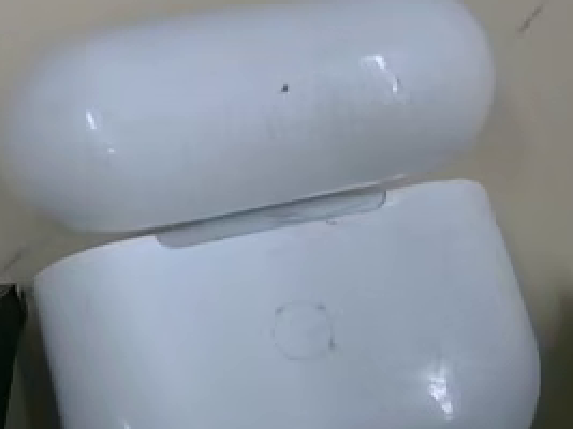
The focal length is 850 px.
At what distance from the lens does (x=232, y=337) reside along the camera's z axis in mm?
83

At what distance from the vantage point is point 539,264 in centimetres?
10.8

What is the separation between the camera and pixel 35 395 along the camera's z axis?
3.79 inches

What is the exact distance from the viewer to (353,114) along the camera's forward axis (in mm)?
88

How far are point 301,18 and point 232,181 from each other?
0.019m

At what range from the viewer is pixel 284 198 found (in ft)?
0.293

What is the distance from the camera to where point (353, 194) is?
9.2cm

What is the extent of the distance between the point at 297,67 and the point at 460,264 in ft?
0.087

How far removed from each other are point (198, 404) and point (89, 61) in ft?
0.118

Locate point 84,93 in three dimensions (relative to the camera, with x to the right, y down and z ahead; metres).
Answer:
(-0.020, -0.012, 0.083)

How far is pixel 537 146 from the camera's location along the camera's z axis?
113mm

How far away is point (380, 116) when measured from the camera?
0.290 ft

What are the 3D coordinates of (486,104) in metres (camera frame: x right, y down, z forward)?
(0.021, -0.012, 0.094)

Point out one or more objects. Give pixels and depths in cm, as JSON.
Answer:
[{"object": "white case", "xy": [288, 395], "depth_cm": 8.2}]

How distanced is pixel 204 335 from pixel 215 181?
0.62 inches
